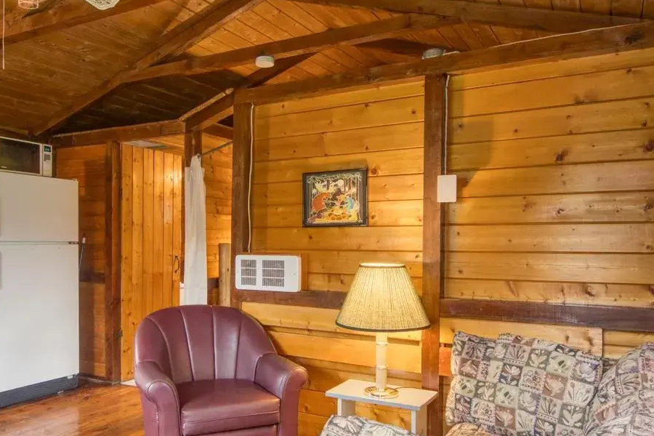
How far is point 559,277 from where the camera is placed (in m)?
3.11

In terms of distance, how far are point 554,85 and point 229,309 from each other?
2.19 metres

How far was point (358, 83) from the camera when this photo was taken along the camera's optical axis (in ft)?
11.8

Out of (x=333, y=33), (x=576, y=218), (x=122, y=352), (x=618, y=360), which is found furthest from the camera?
(x=122, y=352)

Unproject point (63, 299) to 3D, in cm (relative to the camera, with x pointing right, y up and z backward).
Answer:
(-222, -68, -475)

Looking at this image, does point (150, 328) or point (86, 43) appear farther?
point (86, 43)

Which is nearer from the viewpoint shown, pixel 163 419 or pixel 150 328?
pixel 163 419

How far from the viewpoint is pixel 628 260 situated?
298cm

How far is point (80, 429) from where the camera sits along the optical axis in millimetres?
3786

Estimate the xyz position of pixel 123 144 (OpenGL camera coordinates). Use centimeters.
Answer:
(-186, 67, -524)

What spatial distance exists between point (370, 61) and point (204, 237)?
1.93m

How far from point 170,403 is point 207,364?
64cm

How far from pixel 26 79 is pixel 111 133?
88 centimetres

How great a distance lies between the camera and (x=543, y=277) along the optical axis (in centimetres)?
314

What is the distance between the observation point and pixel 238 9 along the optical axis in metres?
3.78

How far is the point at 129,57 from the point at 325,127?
187 centimetres

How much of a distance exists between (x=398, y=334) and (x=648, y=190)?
1435mm

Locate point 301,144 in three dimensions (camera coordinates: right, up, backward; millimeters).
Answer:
(-173, 477, -3865)

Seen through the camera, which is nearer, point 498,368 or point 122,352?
point 498,368

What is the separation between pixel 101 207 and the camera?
17.2ft

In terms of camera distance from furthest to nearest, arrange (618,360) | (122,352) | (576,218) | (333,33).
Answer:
(122,352)
(333,33)
(576,218)
(618,360)

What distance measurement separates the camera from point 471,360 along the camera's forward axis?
111 inches

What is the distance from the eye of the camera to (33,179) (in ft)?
14.7
